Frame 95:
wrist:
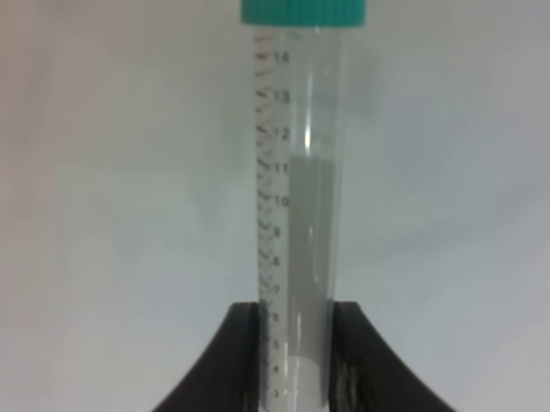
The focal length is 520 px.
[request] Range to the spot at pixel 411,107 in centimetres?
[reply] 21.2 centimetres
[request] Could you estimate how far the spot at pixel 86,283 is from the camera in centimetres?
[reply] 23.3 centimetres
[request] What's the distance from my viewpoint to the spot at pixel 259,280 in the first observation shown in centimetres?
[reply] 22.9 centimetres
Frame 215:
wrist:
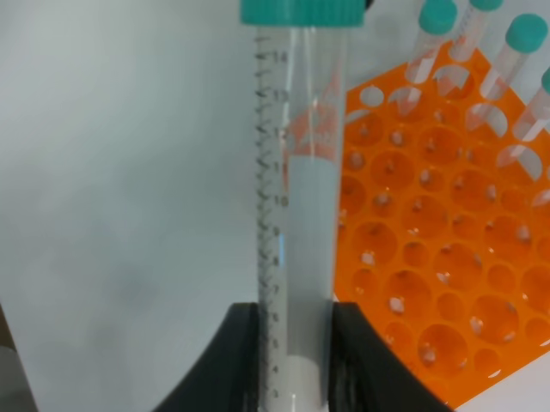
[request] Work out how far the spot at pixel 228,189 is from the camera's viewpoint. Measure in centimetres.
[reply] 39.6 centimetres
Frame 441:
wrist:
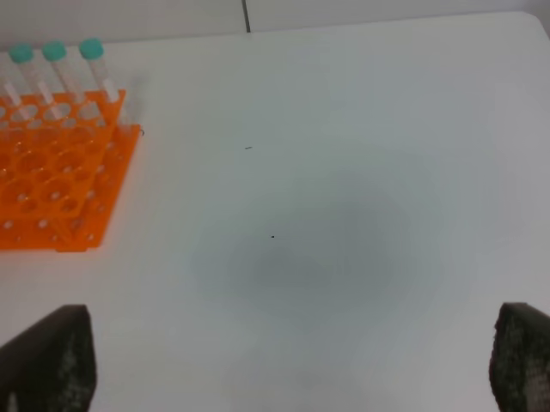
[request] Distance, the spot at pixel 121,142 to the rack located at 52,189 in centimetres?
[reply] 10.7 centimetres
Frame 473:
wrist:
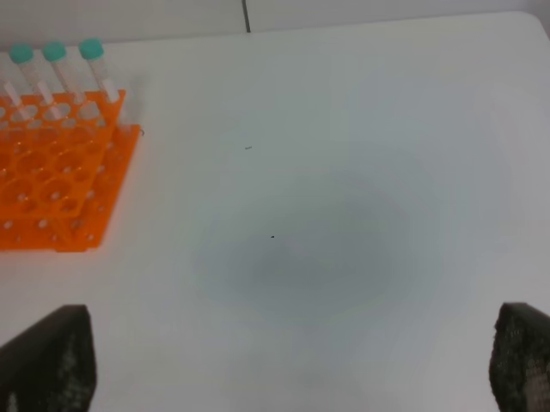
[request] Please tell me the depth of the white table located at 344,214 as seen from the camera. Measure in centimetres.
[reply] 48.7 centimetres
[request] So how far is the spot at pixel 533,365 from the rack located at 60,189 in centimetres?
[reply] 44.1 centimetres
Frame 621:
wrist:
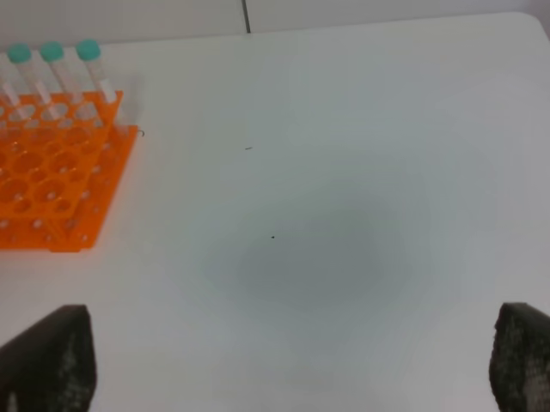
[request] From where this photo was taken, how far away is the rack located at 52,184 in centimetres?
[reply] 47.2 centimetres
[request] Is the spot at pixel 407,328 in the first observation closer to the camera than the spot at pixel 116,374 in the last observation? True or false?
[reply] true
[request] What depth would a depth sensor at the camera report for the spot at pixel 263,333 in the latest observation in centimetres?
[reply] 41.4 centimetres
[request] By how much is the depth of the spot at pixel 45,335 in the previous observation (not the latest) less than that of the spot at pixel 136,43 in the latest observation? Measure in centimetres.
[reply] 61.6 centimetres
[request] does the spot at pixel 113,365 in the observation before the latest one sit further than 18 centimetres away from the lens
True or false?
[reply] true
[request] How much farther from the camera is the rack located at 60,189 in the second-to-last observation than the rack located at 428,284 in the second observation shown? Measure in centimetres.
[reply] 14.1 centimetres
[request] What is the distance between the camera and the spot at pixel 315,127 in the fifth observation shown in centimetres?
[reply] 57.1 centimetres
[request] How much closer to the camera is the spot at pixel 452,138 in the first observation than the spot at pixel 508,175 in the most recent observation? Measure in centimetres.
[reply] 28.6 centimetres
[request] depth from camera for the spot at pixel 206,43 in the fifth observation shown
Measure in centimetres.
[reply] 70.1 centimetres
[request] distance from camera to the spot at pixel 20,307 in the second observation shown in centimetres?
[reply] 36.8 centimetres
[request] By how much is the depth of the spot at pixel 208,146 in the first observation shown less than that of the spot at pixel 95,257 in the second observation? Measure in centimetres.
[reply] 16.2 centimetres
